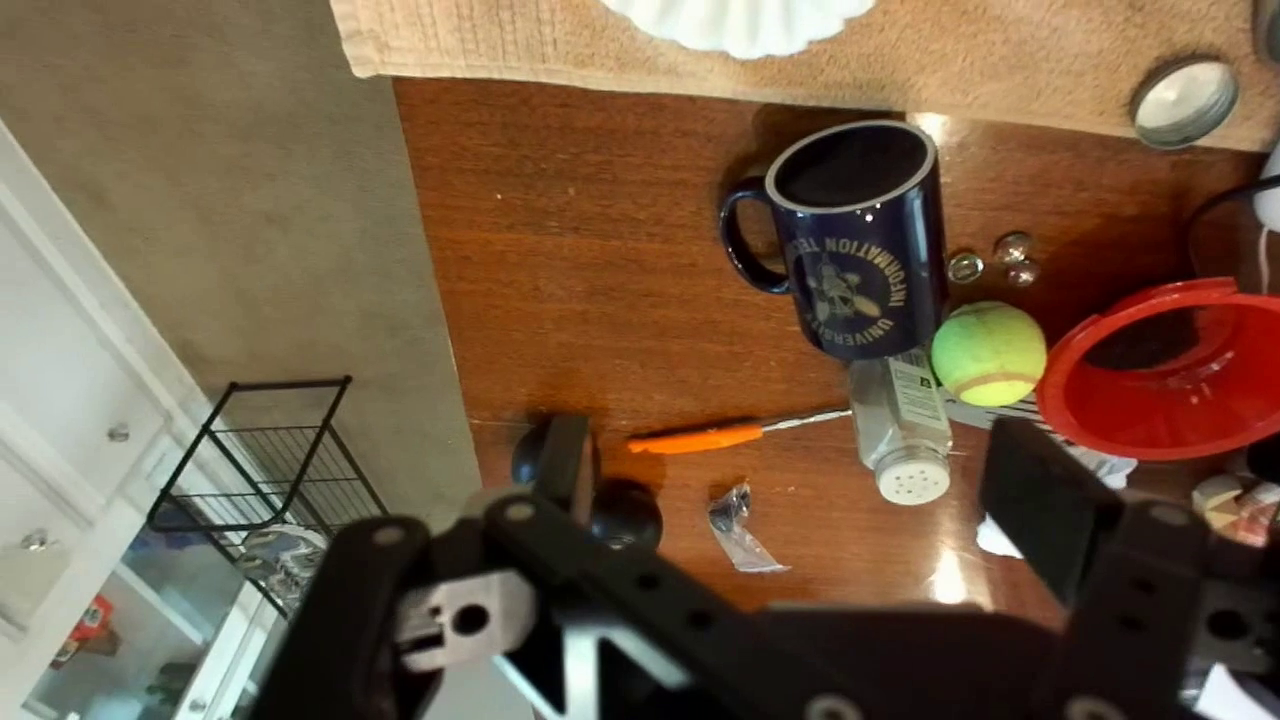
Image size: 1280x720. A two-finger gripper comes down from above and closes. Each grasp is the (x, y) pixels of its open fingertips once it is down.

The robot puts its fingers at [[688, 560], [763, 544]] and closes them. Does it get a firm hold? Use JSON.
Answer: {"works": false, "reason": "finger_hits_object"}

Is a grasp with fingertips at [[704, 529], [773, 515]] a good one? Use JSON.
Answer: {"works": true}

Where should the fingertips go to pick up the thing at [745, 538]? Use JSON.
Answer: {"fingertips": [[706, 533], [772, 514]]}

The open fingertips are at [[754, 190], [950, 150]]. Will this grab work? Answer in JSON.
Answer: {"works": false, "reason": "off_balance"}

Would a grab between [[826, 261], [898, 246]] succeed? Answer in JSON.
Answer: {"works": false, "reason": "too_narrow"}

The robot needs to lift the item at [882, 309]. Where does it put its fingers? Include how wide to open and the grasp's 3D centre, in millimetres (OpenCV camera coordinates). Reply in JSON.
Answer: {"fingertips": [[775, 272], [954, 234]], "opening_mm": 90, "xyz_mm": [112, -56, 378]}

